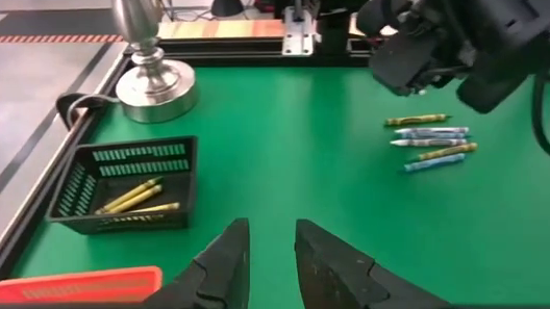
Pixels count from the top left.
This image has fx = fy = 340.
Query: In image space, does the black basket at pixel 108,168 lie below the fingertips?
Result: Nope.
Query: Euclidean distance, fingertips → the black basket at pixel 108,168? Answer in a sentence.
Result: The distance from the fingertips to the black basket at pixel 108,168 is 37.4 cm.
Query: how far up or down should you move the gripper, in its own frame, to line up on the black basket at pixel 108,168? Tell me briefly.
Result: Move 8.5 cm down.
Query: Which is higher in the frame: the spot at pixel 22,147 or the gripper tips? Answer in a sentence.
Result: In the frame, the spot at pixel 22,147 appears higher than the gripper tips.
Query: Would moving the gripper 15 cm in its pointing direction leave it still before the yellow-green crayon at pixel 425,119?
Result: yep
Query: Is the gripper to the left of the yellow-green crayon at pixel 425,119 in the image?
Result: yep
